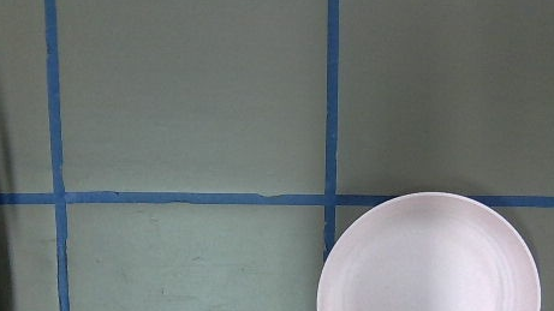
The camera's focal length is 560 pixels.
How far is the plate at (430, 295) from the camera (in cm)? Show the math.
Physical size: about 19.7 cm
Edge pixels: (317, 301), (540, 301)
Apparent size = 540 - 317 = 223 px
Depth = focal length * physical size / apparent size = 560 * 19.7 / 223 = 49.5 cm
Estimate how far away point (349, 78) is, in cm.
49.3
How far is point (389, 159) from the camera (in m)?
0.504
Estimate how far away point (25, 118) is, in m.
0.488
